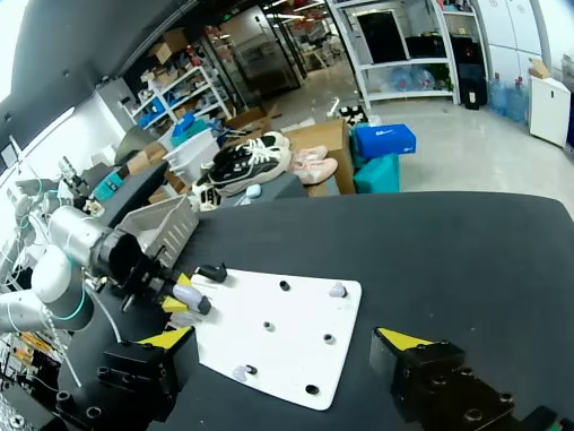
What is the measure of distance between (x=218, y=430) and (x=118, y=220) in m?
1.324

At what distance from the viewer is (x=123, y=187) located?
64.34 inches

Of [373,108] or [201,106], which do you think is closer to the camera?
[373,108]

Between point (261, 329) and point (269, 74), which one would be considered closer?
point (261, 329)

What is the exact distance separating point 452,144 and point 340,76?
3.360 meters

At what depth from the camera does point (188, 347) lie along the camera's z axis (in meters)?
0.083

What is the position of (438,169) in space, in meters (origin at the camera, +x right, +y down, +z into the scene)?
(1.105, -0.371, 1.474)

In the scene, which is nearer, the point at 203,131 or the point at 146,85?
the point at 203,131

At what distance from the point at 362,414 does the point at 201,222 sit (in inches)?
20.57

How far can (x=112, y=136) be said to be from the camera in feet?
13.032

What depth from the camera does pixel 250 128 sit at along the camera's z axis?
8.929 ft

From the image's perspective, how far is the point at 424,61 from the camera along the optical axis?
1946mm

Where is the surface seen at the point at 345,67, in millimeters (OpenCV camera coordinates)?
(1208, -3166, 4241)

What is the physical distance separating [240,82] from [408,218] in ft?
12.241

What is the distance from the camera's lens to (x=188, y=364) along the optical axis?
80mm

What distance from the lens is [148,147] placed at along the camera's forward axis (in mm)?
2188

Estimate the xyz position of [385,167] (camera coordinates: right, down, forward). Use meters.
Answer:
(0.524, -0.264, 1.184)

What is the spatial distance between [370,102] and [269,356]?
330.1 centimetres

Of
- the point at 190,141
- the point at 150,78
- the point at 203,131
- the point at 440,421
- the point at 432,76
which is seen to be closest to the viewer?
the point at 440,421

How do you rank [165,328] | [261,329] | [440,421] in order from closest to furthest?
[440,421] → [261,329] → [165,328]

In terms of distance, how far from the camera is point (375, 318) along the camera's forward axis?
9.44 inches

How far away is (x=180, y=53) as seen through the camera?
2.740 m

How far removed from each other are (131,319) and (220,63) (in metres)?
3.415
